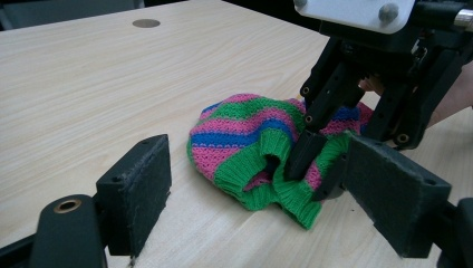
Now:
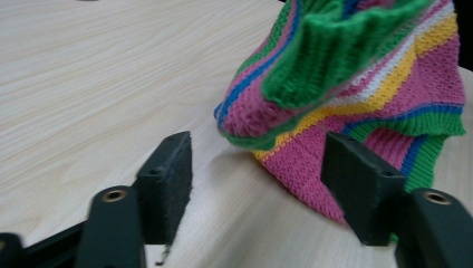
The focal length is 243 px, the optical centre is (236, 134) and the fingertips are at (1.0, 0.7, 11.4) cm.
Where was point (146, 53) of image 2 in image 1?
[192, 64]
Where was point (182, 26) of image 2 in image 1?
[219, 45]
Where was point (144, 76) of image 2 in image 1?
[191, 81]
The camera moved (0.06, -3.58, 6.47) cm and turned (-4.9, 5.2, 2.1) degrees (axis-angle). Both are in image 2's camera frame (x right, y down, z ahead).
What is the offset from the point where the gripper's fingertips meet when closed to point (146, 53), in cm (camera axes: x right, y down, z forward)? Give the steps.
Match in image 1: (192, 64)
Lens distortion: small
With the camera's turn undone = (192, 64) rotated by (4.9, -5.2, -2.1) degrees = (164, 41)
Shift in x = 164 - 146 = 18 px
Pixels from centre = 164 - 236 = -72 px
Depth = (focal length * move right - pixels from centre * move ahead) / shift = (243 * 0.06 - (-72) * 6.47) / 18 = (14.58 - (-465.84)) / 18 = 480.42 / 18 = 26.7 cm
Right of the camera = (x - centre x) * depth / focal length = (146 - 236) * 26.7 / 243 = -9.9 cm
Down from the camera = (y - centre y) * depth / focal length = (53 - 134) * 26.7 / 243 = -8.9 cm
Offset = (right, down, depth) - fingertips = (-9.9, -8.9, 26.7) - (1.0, 0.7, 11.4) = (-10.9, -9.6, 15.3) cm
Would closing now pinch that exact spot? no
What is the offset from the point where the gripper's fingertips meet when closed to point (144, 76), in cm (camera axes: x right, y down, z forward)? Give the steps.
Match in image 1: (191, 81)
Lens distortion: small
With the camera's turn undone = (191, 81) rotated by (4.9, -5.2, -2.1) degrees = (164, 60)
Shift in x = 164 - 144 = 20 px
Pixels from centre = 164 - 236 = -72 px
Depth = (focal length * move right - pixels from centre * move ahead) / shift = (243 * 0.06 - (-72) * 6.47) / 20 = (14.58 - (-465.84)) / 20 = 480.42 / 20 = 24.0 cm
Right of the camera = (x - centre x) * depth / focal length = (144 - 236) * 24.0 / 243 = -9.1 cm
Down from the camera = (y - centre y) * depth / focal length = (76 - 134) * 24.0 / 243 = -5.7 cm
Offset = (right, down, depth) - fingertips = (-9.1, -5.7, 24.0) - (1.0, 0.7, 11.4) = (-10.1, -6.4, 12.6) cm
Would closing now pinch that exact spot? no
